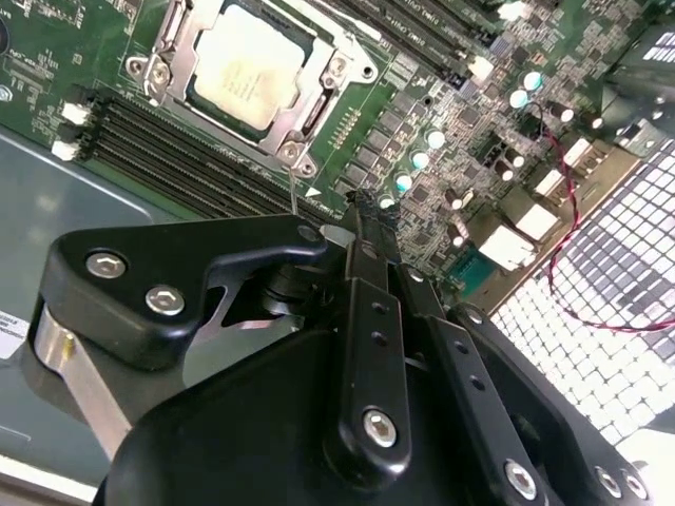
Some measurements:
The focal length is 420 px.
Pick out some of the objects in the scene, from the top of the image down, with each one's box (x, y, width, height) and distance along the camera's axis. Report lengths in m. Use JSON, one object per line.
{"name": "green computer motherboard", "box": [0, 0, 649, 293], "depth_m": 0.212}
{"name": "black RAM slot", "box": [331, 0, 136, 87], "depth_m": 0.189}
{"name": "metal CPU socket bracket", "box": [126, 0, 253, 178], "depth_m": 0.189}
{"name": "cylindrical capacitor", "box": [522, 71, 21, 21], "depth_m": 0.187}
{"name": "black RAM slot", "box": [99, 92, 235, 133], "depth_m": 0.210}
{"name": "cylindrical capacitor", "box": [545, 100, 30, 23], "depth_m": 0.192}
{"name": "cylindrical capacitor", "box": [579, 111, 25, 19], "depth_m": 0.195}
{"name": "cylindrical capacitor", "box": [426, 130, 20, 20], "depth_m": 0.201}
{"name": "cylindrical capacitor", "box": [504, 148, 21, 21], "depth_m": 0.202}
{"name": "cylindrical capacitor", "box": [410, 151, 20, 20], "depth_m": 0.207}
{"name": "cylindrical capacitor", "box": [494, 160, 21, 22], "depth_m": 0.206}
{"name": "cylindrical capacitor", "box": [394, 171, 18, 22], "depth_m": 0.212}
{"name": "cylindrical capacitor", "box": [445, 189, 19, 21], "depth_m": 0.216}
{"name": "cylindrical capacitor", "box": [379, 194, 17, 16], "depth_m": 0.219}
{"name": "cylindrical capacitor", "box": [447, 222, 19, 26], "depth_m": 0.227}

